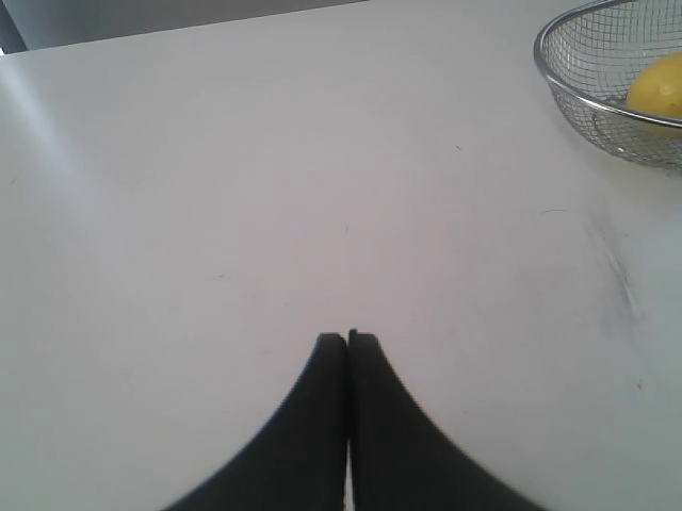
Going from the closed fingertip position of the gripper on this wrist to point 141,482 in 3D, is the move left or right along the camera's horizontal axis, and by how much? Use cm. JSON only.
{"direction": "left", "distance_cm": 8.7}

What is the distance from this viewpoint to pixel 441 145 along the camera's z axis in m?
0.408

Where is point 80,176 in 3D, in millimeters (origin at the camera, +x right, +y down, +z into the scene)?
(-206, -45, 421)

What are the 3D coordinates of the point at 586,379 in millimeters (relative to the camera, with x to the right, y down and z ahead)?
(115, 69, 246)

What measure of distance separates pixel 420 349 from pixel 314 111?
27.0 centimetres

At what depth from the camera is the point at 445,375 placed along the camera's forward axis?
0.254 meters

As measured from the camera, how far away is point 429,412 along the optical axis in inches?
9.46

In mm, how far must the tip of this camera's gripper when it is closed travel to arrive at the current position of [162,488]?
152

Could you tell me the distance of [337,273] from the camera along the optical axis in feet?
1.028

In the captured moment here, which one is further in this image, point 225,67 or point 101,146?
point 225,67

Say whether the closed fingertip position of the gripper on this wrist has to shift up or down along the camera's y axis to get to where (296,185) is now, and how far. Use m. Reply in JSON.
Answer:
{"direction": "up", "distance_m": 0.066}

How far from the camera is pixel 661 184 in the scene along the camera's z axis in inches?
13.70

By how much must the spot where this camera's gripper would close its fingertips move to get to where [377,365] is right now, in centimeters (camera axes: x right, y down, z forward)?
(0.6, -0.6, -1.9)

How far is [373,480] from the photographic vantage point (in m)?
0.066

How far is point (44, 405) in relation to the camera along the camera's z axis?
26.2cm

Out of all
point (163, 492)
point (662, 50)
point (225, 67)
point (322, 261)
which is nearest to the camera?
point (163, 492)

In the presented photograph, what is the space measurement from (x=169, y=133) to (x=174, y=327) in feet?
0.745

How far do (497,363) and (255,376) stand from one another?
11.9 centimetres

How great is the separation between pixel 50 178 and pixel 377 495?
438mm

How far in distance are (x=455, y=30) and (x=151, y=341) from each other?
0.460 metres

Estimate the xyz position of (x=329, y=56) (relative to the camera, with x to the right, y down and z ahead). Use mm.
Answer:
(-10, -184, 553)

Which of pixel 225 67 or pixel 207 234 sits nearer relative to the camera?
pixel 207 234

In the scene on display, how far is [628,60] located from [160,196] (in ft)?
1.276

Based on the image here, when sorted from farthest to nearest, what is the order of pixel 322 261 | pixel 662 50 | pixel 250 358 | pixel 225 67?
pixel 225 67
pixel 662 50
pixel 322 261
pixel 250 358

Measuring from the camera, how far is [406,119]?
442 millimetres

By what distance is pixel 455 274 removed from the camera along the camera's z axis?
0.999 feet

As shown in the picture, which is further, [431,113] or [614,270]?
[431,113]
